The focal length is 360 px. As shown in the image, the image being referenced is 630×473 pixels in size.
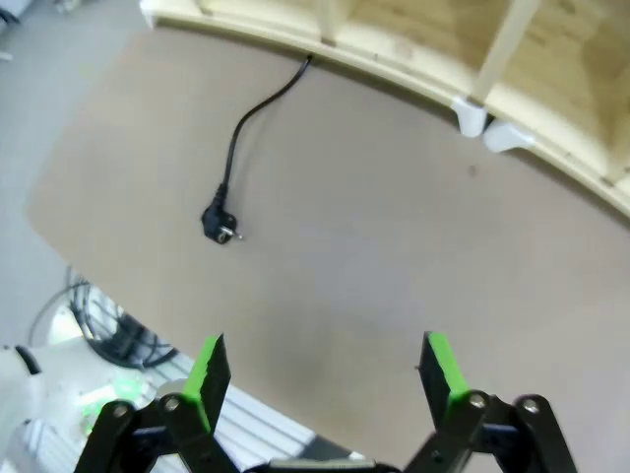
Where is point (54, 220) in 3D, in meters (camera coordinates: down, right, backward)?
(-0.037, -0.404, -0.448)

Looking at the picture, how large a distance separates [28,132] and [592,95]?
2049 mm

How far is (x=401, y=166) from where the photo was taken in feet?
1.332

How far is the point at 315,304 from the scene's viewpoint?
0.388m

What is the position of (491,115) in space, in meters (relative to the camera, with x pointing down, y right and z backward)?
(-0.161, 0.222, -0.392)

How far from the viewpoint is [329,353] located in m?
0.377

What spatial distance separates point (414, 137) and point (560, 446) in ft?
1.292

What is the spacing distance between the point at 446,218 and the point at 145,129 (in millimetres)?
422

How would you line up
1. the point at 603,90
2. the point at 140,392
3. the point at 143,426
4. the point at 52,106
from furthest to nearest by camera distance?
1. the point at 52,106
2. the point at 140,392
3. the point at 603,90
4. the point at 143,426

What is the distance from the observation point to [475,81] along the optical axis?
346 millimetres

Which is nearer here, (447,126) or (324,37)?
(324,37)

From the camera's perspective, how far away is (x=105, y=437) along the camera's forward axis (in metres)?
0.074

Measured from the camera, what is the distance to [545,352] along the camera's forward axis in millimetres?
350

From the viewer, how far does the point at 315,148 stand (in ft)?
1.380

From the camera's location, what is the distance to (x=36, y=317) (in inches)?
25.57

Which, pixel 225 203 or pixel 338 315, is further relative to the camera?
pixel 225 203

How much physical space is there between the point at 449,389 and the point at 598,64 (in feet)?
1.646
